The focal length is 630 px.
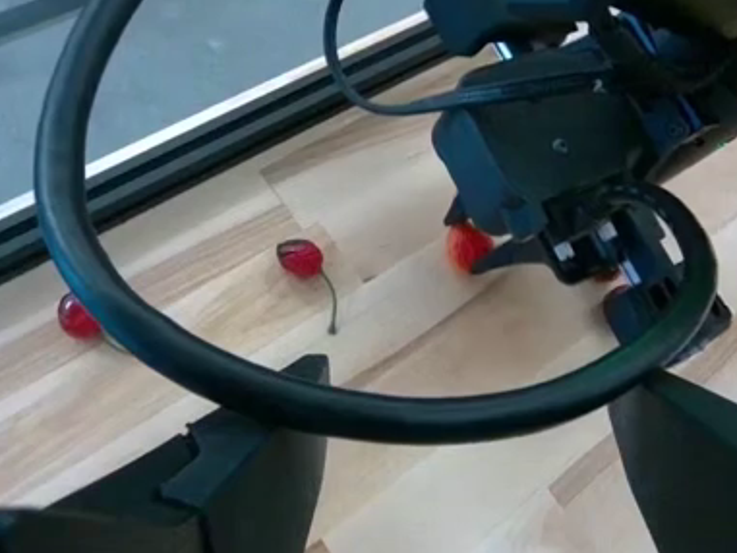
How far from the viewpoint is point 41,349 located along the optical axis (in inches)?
11.95

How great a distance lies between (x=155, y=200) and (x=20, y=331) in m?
0.089

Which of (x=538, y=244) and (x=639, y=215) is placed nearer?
(x=639, y=215)

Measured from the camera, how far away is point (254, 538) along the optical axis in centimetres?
7.2

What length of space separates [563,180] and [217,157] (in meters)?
0.210

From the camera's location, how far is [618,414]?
0.328 feet

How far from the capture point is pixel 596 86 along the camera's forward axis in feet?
0.688

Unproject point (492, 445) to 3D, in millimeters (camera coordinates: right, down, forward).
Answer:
(59, 80, 294)

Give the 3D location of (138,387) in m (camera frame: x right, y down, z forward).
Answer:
(-0.106, 0.051, 0.298)

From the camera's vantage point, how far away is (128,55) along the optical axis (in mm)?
1443

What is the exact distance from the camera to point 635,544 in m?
0.278

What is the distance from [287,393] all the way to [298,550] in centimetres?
2.5

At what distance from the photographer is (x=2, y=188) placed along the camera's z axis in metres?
1.284

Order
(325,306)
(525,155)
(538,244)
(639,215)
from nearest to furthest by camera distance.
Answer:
(525,155) → (639,215) → (538,244) → (325,306)

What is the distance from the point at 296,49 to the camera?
1482 mm

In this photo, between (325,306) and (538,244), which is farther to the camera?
(325,306)

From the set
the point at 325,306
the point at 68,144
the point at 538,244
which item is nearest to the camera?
the point at 68,144

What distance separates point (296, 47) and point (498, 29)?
52.27 inches

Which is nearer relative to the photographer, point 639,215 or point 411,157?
point 639,215

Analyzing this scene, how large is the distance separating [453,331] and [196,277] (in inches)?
5.22

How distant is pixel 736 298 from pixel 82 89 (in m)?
0.346

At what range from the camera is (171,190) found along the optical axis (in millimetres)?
337

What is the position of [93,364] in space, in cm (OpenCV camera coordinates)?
(-12.7, 4.1, 30.2)
